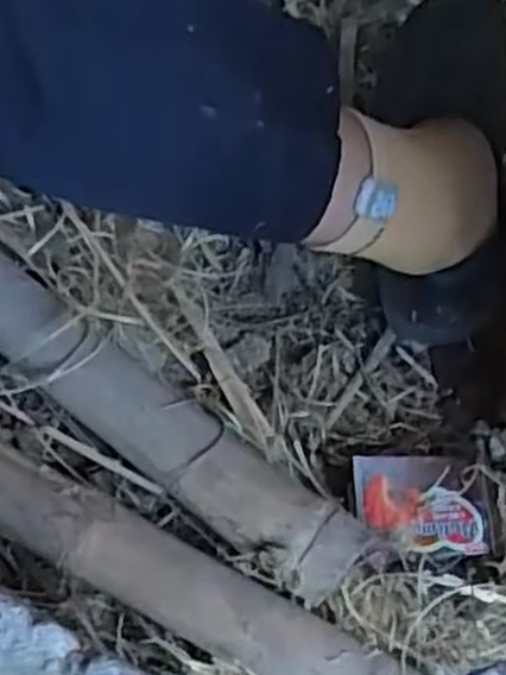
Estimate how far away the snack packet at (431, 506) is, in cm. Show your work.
Edge pixels: (355, 506), (490, 506)
True size ≈ 8.5 cm
Size in pixels = 490 − 355 = 135 px
Focal length ≈ 890 px
Depth = focal length × true size / size in pixels = 890 × 8.5 / 135 = 56.0 cm
